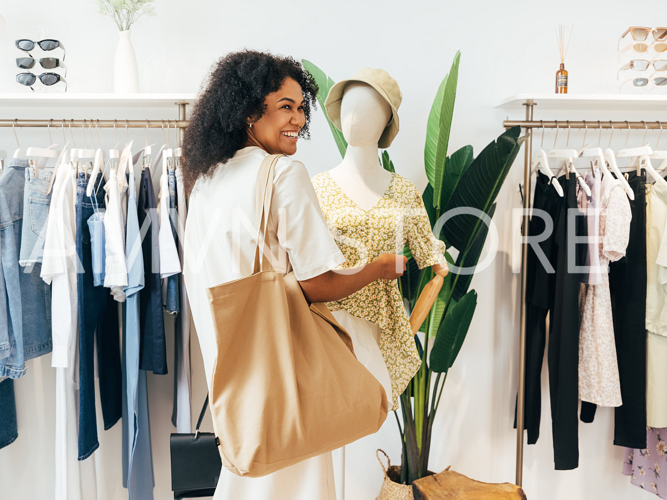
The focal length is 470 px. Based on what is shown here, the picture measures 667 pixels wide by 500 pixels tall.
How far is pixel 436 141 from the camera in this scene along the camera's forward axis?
175 cm

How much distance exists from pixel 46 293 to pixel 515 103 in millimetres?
2063

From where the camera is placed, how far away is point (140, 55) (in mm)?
2007

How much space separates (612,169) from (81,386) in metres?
2.17

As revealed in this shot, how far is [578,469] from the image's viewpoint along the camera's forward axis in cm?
223

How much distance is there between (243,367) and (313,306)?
20cm

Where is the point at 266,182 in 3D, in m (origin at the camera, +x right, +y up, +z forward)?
(-0.13, 0.13, 0.90)

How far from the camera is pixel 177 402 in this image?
1.83 m

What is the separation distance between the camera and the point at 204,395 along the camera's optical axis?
6.72ft

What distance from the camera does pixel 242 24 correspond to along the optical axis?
203cm

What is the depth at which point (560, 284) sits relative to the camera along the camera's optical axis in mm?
1849

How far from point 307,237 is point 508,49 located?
170cm

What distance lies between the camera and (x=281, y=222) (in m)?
0.94

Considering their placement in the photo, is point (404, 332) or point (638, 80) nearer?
point (404, 332)

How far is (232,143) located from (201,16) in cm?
134

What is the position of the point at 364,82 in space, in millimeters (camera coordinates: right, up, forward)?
(85, 454, 1280)

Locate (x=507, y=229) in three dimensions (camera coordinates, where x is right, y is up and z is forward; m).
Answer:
(0.80, 0.09, 2.16)

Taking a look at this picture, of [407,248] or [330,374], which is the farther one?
[407,248]

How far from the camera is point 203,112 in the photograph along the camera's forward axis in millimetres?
1009

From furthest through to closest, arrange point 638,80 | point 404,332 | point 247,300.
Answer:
point 638,80
point 404,332
point 247,300

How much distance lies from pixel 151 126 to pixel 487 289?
160cm

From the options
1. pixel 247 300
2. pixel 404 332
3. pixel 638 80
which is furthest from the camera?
pixel 638 80

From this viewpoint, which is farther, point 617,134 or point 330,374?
point 617,134
